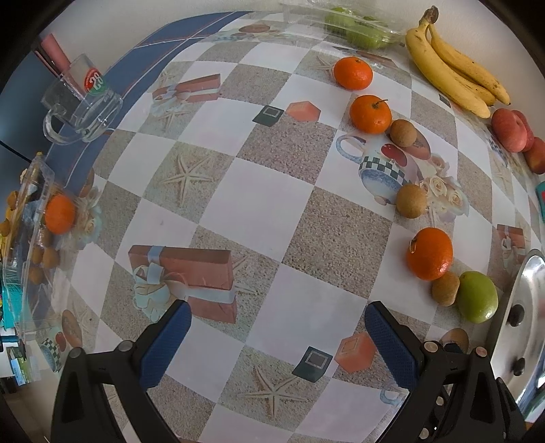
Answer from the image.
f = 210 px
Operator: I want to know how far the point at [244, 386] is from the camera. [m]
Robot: 0.124
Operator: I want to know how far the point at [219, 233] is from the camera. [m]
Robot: 0.145
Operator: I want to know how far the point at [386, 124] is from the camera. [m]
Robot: 0.137
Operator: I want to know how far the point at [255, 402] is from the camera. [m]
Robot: 0.121
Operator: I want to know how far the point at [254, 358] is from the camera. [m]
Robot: 0.128
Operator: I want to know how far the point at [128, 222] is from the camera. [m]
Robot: 0.151
